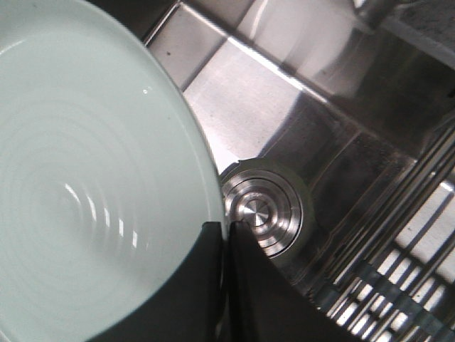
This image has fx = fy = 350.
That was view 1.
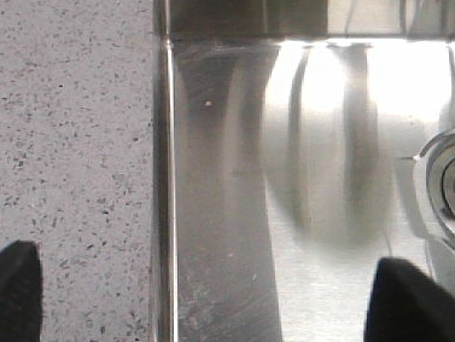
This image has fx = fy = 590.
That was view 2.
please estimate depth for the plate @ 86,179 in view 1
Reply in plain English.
Depth: 14.8 cm.

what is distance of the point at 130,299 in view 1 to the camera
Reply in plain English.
About 14.5 cm from the camera.

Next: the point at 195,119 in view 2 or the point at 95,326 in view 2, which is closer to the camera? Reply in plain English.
The point at 95,326 in view 2, I think.

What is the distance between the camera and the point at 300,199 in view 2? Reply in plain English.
Estimated at 48.3 cm.

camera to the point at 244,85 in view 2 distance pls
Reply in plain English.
It's roughly 54.3 cm from the lens.

